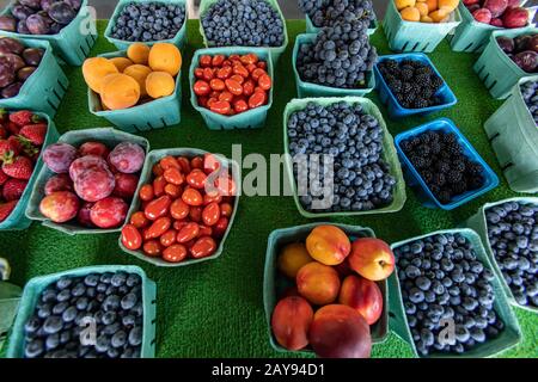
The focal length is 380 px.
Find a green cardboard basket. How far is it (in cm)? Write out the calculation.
Position in the image: (81, 272)
Endpoints: (18, 310), (156, 301)
Apparent size = √((156 − 18)² + (310 − 301)²) = 138 px
Actual size ≈ 13.8 cm
Distance = focal length × actual size / apparent size = 380 × 13.8 / 138 = 38.0 cm
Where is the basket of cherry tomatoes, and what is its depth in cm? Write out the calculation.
Position in the image: (182, 208)
Endpoints: (146, 260), (218, 155)
Apparent size = √((218 − 146)² + (260 − 155)²) = 127 px
Actual size ≈ 14.6 cm
Distance = focal length × actual size / apparent size = 380 × 14.6 / 127 = 43.7 cm
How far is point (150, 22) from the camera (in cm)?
56.6
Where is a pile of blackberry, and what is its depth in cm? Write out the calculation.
Position in the image: (442, 164)
Endpoints: (410, 137), (472, 190)
Apparent size = √((472 − 410)² + (190 − 137)²) = 82 px
Actual size ≈ 10.5 cm
Distance = focal length × actual size / apparent size = 380 × 10.5 / 82 = 48.7 cm
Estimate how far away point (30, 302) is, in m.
0.380
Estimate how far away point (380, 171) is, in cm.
45.8
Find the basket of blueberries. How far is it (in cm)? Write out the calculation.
Position in the image: (86, 315)
Endpoints: (13, 325), (154, 306)
Apparent size = √((154 − 13)² + (325 − 306)²) = 142 px
Actual size ≈ 14.0 cm
Distance = focal length × actual size / apparent size = 380 × 14.0 / 142 = 37.5 cm
